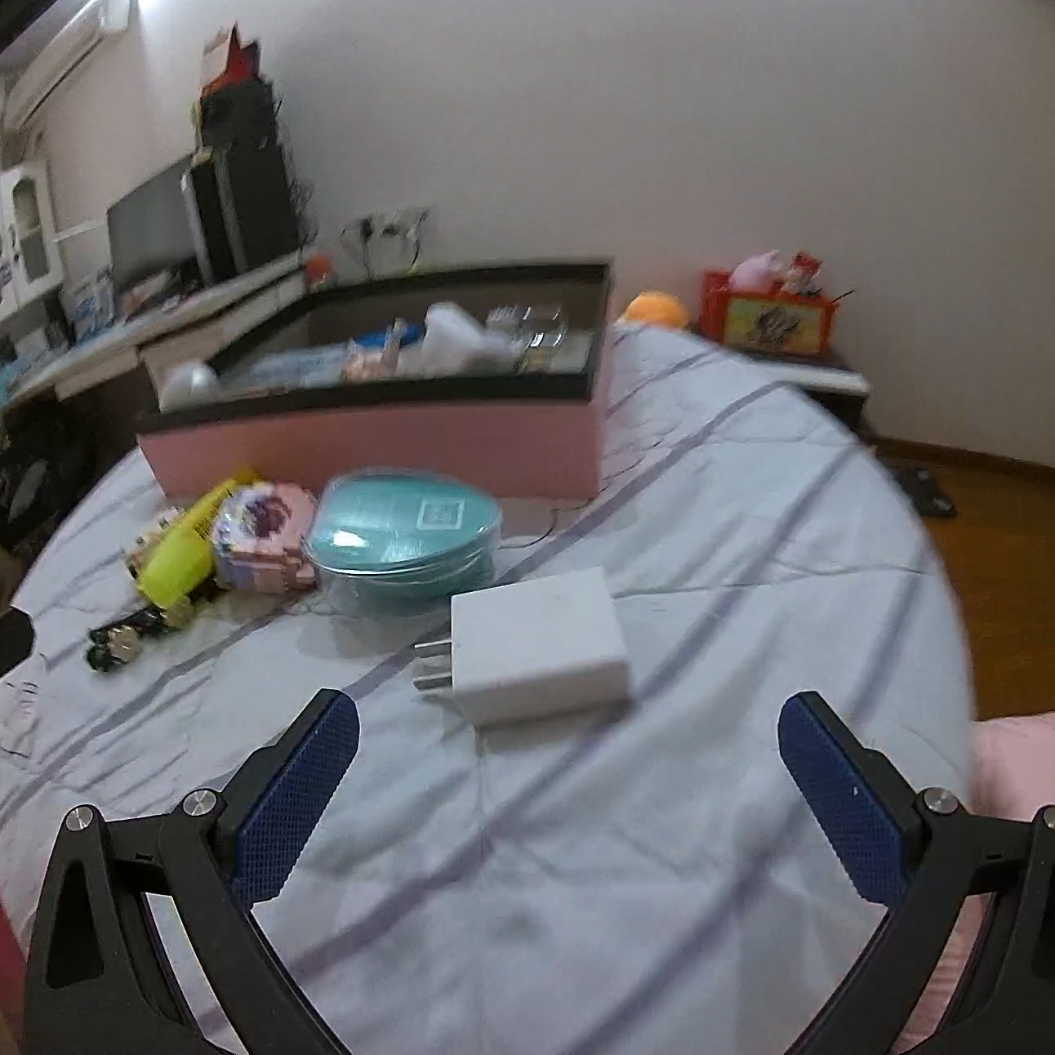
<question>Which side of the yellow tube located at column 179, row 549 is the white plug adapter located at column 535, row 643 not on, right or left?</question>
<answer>Left</answer>
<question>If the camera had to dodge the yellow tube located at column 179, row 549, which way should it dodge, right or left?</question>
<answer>Right</answer>
